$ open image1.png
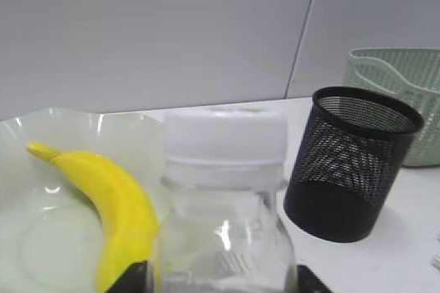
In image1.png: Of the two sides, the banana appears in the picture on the left.
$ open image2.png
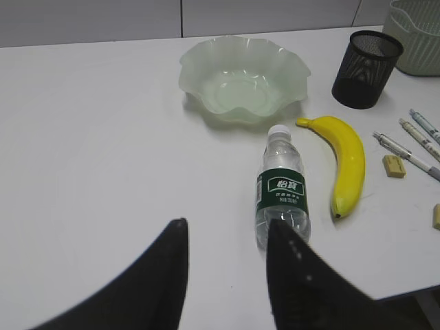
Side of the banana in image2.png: right.
